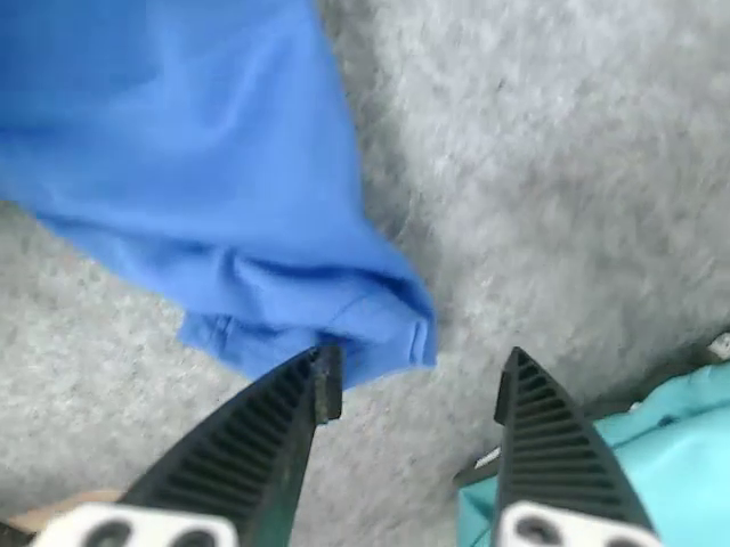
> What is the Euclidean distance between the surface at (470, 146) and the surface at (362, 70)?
~5.2 cm
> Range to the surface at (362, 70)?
~19.5 cm
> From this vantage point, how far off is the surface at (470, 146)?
~20.7 cm
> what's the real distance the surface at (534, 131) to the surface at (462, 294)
~7.5 cm
